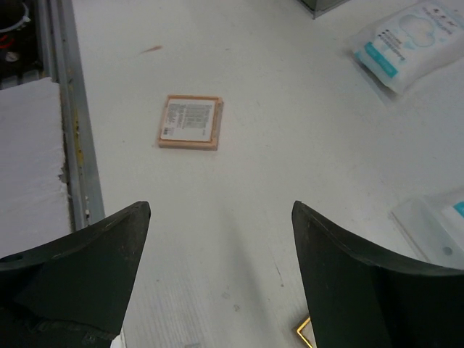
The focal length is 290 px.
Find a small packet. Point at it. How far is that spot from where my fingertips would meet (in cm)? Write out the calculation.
Where the fingertips would meet: at (220, 210), depth: about 14.9 cm
Small packet: at (402, 47), depth: about 32.8 cm
Ahead = object depth - fingertip depth = 32.8 - 14.9 = 17.9 cm
Right of the fingertips: about 20.5 cm
Down from the fingertips: about -16.9 cm
Straight-line distance = sqrt(ahead^2 + right^2 + down^2) = sqrt(17.9^2 + 20.5^2 + (-16.9)^2) = 32.0 cm
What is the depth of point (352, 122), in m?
0.338
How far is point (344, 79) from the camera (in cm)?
36.4
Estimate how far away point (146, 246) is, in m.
0.293
